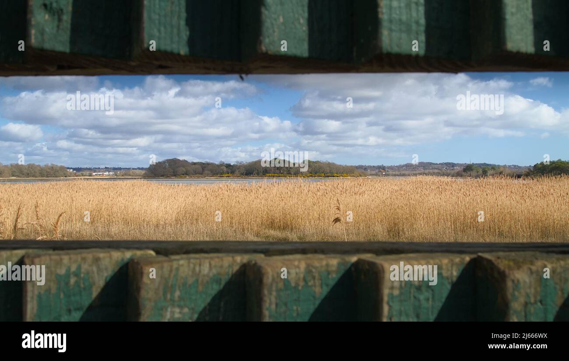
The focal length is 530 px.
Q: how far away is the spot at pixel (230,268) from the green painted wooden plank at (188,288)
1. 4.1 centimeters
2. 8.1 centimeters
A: 1
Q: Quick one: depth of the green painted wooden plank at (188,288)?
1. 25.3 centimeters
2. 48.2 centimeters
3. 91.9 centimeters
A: 2
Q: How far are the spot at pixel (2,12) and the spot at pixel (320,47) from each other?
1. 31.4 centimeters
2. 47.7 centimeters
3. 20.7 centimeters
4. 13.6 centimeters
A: 1
